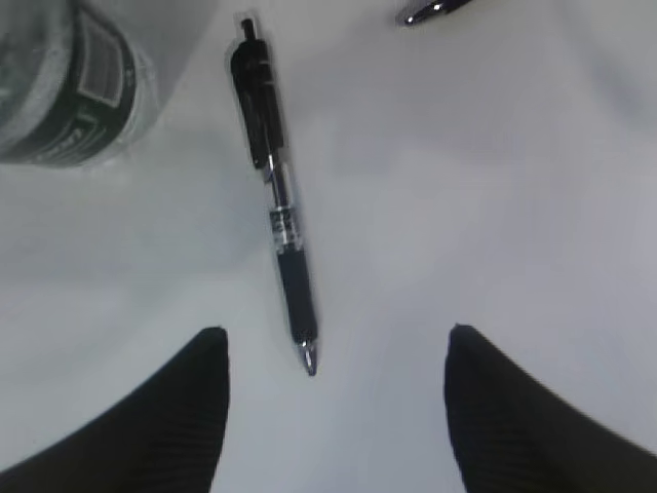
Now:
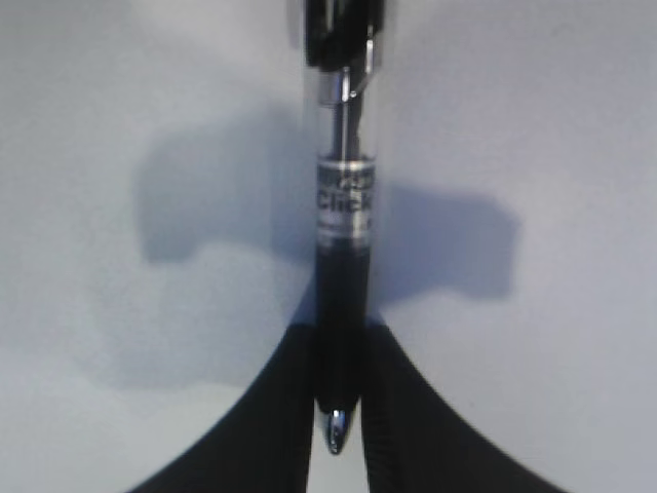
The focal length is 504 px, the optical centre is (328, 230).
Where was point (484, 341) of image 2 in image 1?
[424, 282]
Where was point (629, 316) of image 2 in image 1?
[498, 259]
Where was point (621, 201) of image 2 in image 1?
[476, 197]
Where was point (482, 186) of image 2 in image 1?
[406, 196]
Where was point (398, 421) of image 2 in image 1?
on the gripper
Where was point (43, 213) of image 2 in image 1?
[193, 232]
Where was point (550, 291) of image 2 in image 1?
[452, 249]
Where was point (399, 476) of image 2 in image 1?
on the gripper
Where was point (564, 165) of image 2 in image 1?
[443, 182]
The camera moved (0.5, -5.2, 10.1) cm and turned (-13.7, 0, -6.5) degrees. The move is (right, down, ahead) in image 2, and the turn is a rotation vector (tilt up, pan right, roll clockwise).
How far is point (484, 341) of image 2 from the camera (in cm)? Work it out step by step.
In image 1: (424, 282)
Lens distortion: small
Corrected for the turn = (424, 282) rotated by (13.7, 0, 6.5) degrees = (424, 172)
Parallax in y = 172 - 341 = -169 px
Pixels from centre = 172 - 230 = -58 px
Depth = (focal length · move down - pixels from centre · move ahead) / parallax = (504 · (-5.2) - (-58) · 10.1) / (-169) = (-2620.8 - (-585.8)) / (-169) = -2035 / (-169) = 12.0 cm
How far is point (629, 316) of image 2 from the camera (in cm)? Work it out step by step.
In image 1: (498, 259)
Lens distortion: small
Corrected for the turn = (498, 259) rotated by (13.7, 0, 6.5) degrees = (502, 157)
Parallax in y = 157 - 316 = -159 px
Pixels from centre = 157 - 230 = -73 px
Depth = (focal length · move down - pixels from centre · move ahead) / parallax = (504 · (-5.2) - (-73) · 10.1) / (-159) = (-2620.8 - (-737.3)) / (-159) = -1883.5 / (-159) = 11.8 cm
